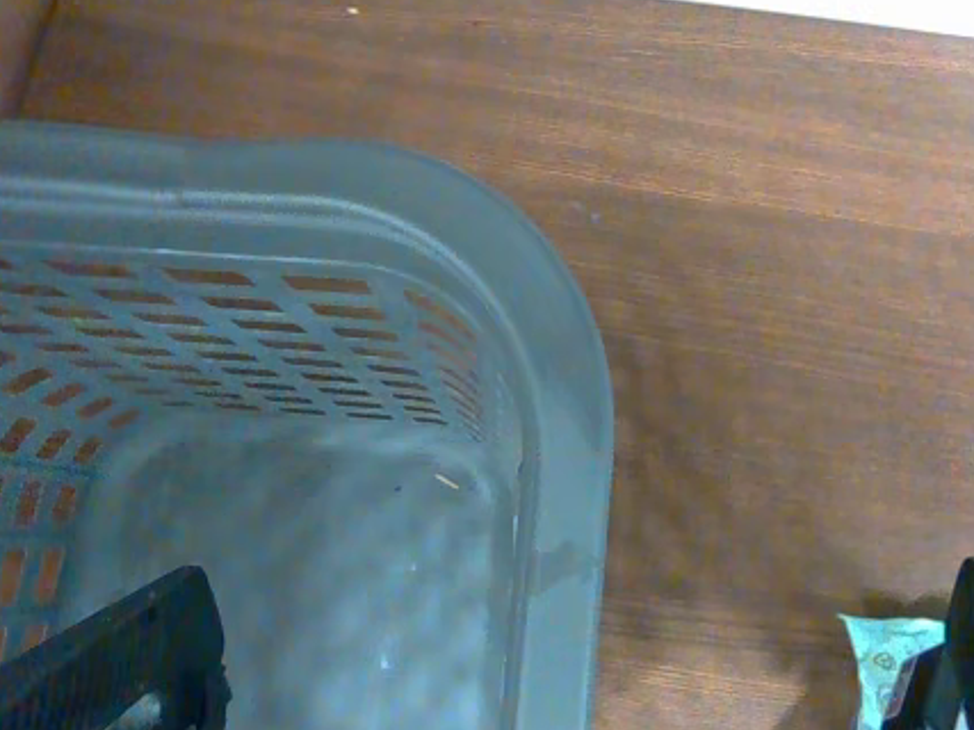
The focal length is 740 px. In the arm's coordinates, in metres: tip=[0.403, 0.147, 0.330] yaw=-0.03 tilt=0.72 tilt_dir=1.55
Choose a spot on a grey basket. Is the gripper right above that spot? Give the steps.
Grey basket: at (233, 361)
Spot straight below the gripper: (585, 583)
Error right in the image ≈ -0.153 m
Error up in the image ≈ 0.082 m
Image right, in the arm's axes = (cos(yaw), sin(yaw)) = (cos(-0.03), sin(-0.03)) = (1.000, -0.030)
Image up, in the arm's axes = (-sin(yaw), cos(yaw)) = (0.030, 1.000)
Move = error right * image right + error up * image up = -0.153 * (1.000, -0.030) + 0.082 * (0.030, 1.000) = (-0.151, 0.087) m
New position = tip + move = (0.403, 0.147) + (-0.151, 0.087) = (0.252, 0.234) m
Length of the move = sqrt((-0.151)^2 + 0.087^2) = 0.174 m
Lined up (within 0.02 m)? 0.174 >= 0.02, so no
